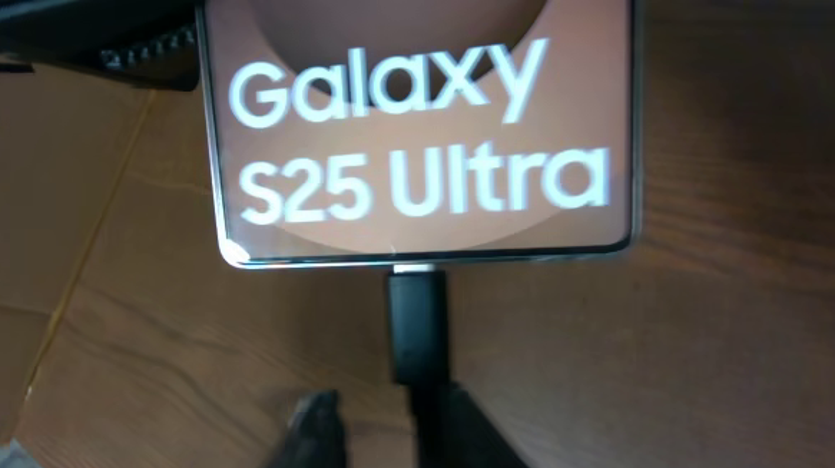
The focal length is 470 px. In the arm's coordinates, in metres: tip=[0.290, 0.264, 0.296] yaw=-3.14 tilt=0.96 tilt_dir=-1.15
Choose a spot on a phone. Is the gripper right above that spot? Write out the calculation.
Phone: at (426, 120)
Spot straight below the gripper: (583, 453)
Error right in the image ≈ 0.025 m (measured in the arm's xy plane; from this camera angle, the point appears left of the landing spot)
Error up in the image ≈ 0.049 m
Image right, in the arm's axes = (cos(yaw), sin(yaw)) = (cos(-3.14), sin(-3.14)) = (-1.000, -0.002)
Image up, in the arm's axes = (-sin(yaw), cos(yaw)) = (0.002, -1.000)
Move = error right × image right + error up × image up = 0.025 × (-1.000, -0.002) + 0.049 × (0.002, -1.000) = (-0.025, -0.049) m
New position = tip + move = (0.290, 0.264) + (-0.025, -0.049) = (0.265, 0.215) m
Distance to move = √((-0.025)² + (-0.049)²) = 0.055 m
Lined up (within 0.02 m)? 0.055 ≥ 0.02, so no
